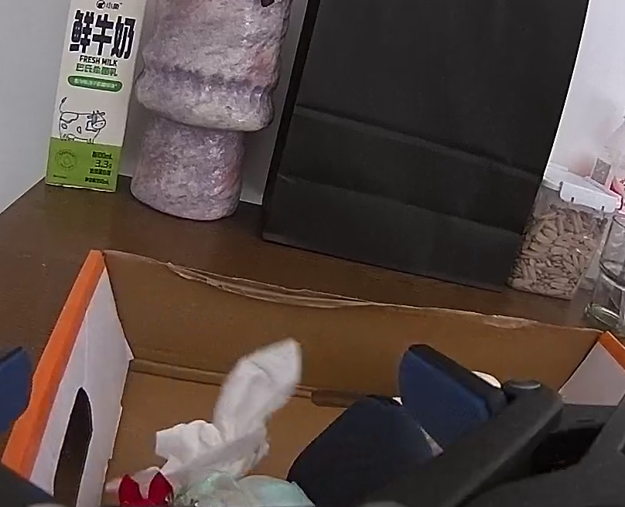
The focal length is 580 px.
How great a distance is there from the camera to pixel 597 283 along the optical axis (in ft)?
1.871

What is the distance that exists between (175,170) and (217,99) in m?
0.082

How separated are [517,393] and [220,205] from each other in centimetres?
47.0

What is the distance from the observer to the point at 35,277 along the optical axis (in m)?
0.371

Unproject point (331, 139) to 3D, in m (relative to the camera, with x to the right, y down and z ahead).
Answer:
(0.018, -0.102, 0.513)

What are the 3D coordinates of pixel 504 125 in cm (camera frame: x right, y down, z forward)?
(18.3, -11.5, 51.4)

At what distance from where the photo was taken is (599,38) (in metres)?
0.592

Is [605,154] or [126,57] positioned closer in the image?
[126,57]

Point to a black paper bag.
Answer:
(423, 101)

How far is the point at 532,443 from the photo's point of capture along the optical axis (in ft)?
0.281

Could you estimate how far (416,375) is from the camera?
0.136 meters

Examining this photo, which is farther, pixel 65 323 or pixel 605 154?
pixel 605 154

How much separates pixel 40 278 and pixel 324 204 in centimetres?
26.4

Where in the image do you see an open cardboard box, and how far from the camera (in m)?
[346, 310], 0.315 m

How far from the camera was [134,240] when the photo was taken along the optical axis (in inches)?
18.53

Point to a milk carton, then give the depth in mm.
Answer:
(98, 78), 492 mm

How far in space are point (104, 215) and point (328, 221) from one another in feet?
0.678

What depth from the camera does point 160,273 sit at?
0.289 m

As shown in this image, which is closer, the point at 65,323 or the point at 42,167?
the point at 65,323

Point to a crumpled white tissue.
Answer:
(245, 418)

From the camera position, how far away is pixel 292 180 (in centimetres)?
52.3
